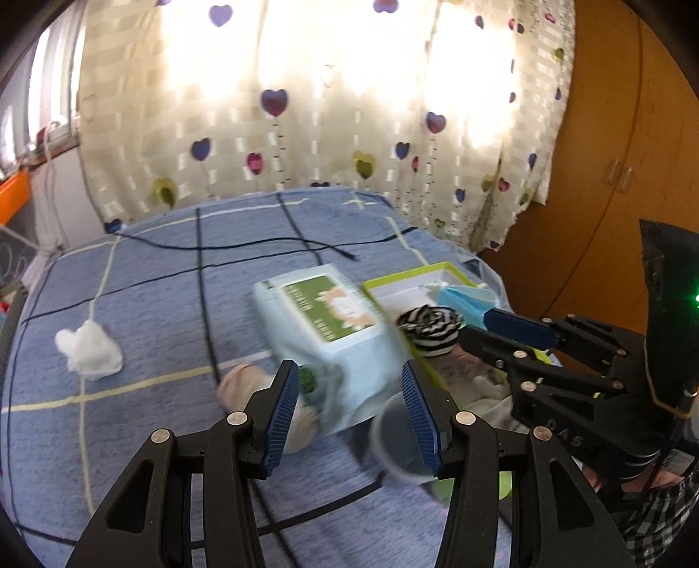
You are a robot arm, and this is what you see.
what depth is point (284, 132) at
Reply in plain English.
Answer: From the lens, point (284, 132) is about 48.0 cm away.
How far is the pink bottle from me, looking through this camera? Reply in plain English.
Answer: This photo doesn't show any pink bottle.
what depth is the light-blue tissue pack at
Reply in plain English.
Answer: The light-blue tissue pack is at a depth of 19.9 cm.
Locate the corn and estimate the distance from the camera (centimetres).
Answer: This photo doesn't show any corn.
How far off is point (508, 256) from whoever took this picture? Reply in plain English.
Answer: The distance between the lens and point (508, 256) is 94.4 cm.
